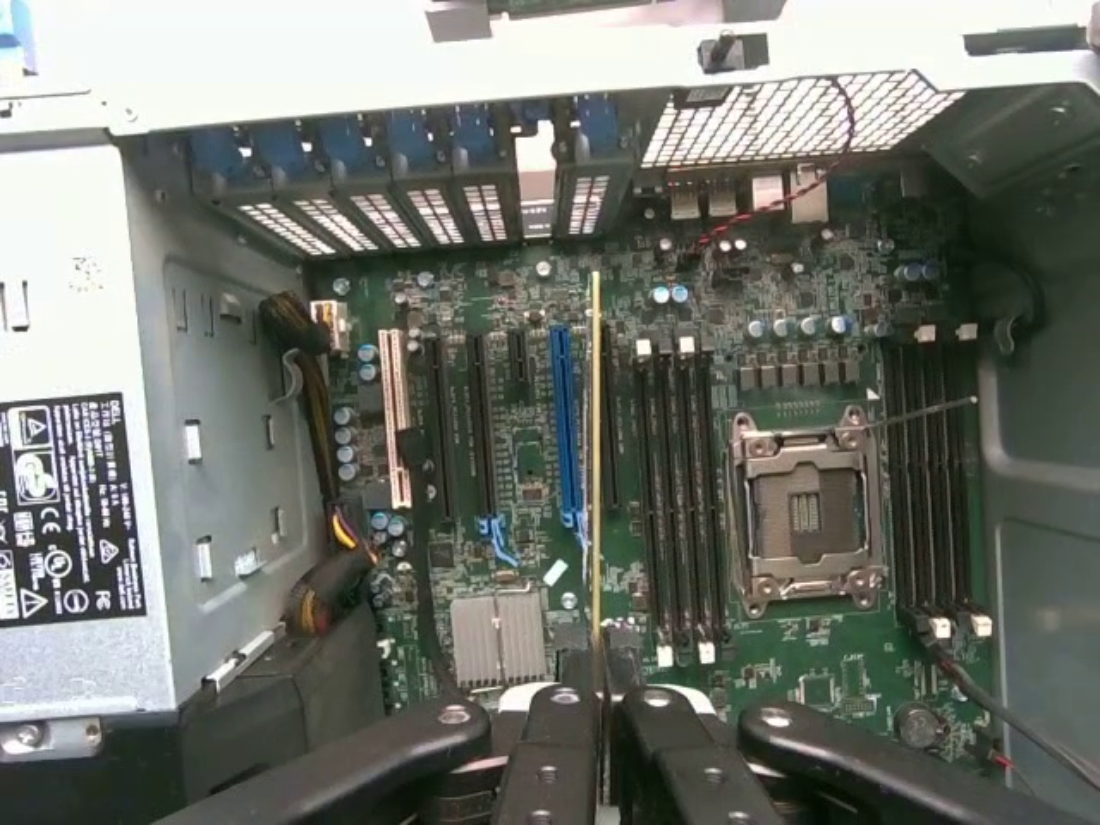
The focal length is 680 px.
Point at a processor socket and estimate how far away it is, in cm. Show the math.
Location: (803, 502)
Opposite edges: (799, 430), (809, 596)
Size in the image = sqrt((809 - 799)^2 + (596 - 430)^2) = 166 px
True size ≈ 8.3 cm
Distance = focal length * true size / size in the image = 680 * 8.3 / 166 = 34.0 cm
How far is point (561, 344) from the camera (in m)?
0.326
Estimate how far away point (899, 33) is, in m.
0.183
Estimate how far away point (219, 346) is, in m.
0.238
